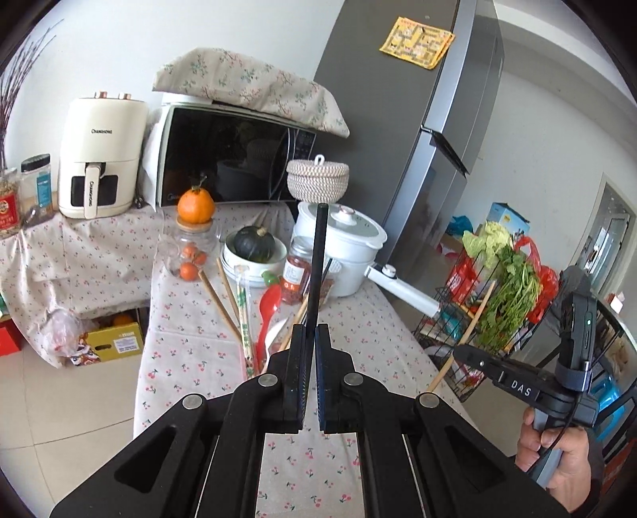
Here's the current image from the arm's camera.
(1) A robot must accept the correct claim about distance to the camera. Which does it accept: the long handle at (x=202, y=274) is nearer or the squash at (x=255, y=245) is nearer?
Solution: The long handle is nearer
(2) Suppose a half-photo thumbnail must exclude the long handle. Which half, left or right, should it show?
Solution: Right
